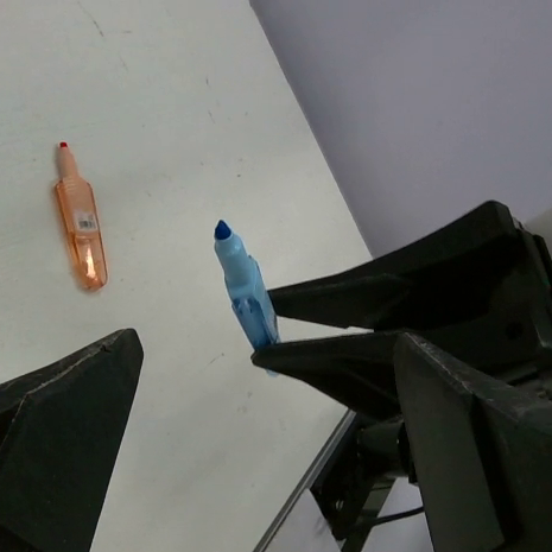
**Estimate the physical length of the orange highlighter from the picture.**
about 11.7 cm

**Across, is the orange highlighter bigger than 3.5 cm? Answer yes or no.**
no

